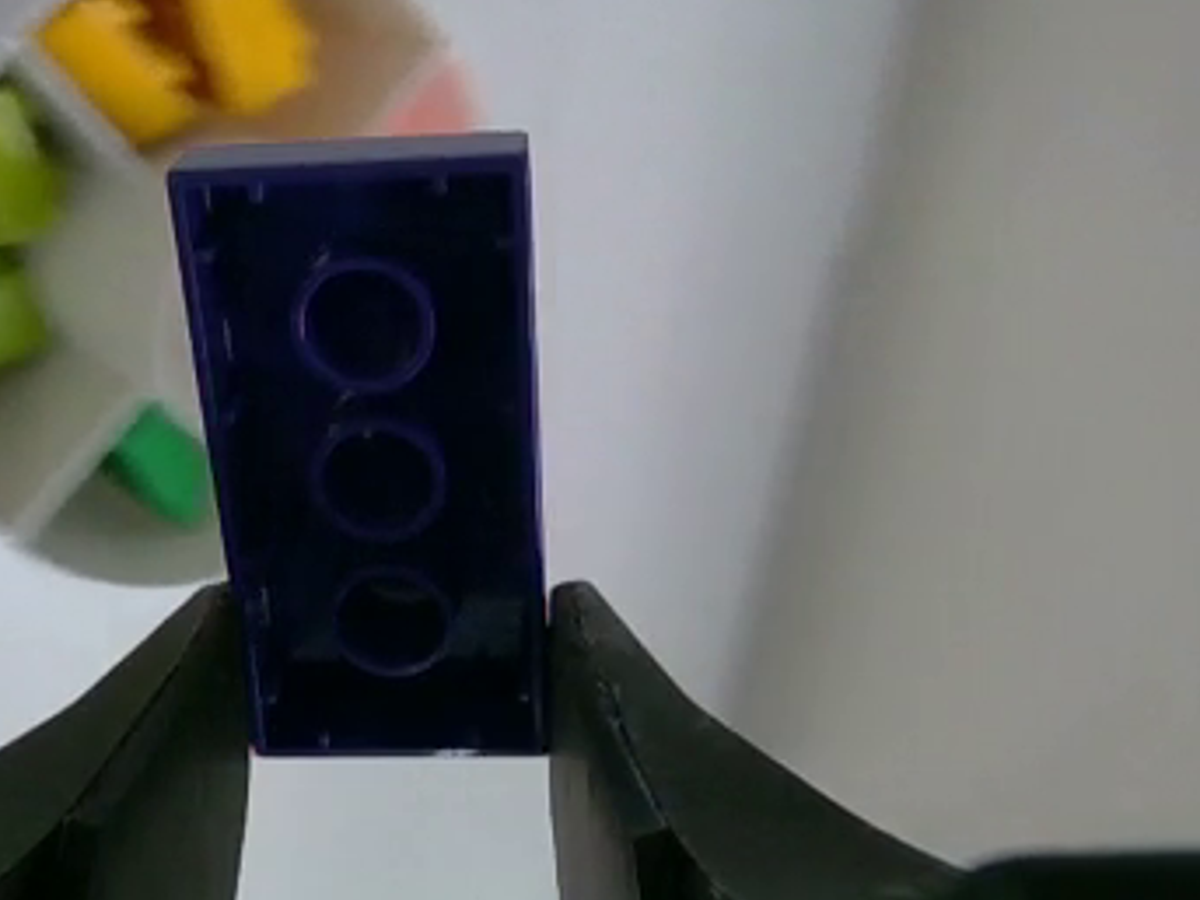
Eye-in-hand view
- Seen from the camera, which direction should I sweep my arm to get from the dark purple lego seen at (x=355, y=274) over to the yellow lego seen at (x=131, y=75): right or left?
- left
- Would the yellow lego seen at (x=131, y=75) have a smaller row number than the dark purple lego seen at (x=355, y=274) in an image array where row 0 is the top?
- yes
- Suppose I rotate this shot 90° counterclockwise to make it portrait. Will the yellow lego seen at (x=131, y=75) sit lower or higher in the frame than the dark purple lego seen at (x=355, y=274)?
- lower
